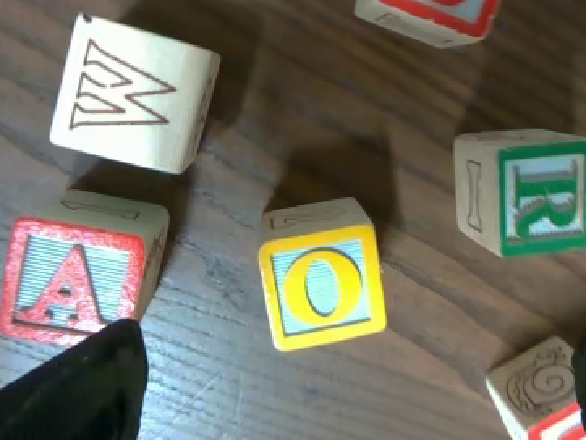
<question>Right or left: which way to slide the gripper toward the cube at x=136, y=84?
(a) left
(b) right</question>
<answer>(a)</answer>
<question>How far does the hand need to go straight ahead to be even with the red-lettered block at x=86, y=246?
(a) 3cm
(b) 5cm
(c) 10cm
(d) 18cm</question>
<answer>(a)</answer>
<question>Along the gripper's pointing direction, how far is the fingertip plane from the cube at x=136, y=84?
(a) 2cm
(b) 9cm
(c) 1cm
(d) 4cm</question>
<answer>(d)</answer>
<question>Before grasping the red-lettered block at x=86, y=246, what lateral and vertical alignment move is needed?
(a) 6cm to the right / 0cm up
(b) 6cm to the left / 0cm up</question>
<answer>(b)</answer>
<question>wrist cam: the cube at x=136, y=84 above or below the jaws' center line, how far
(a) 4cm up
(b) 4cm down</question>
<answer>(a)</answer>
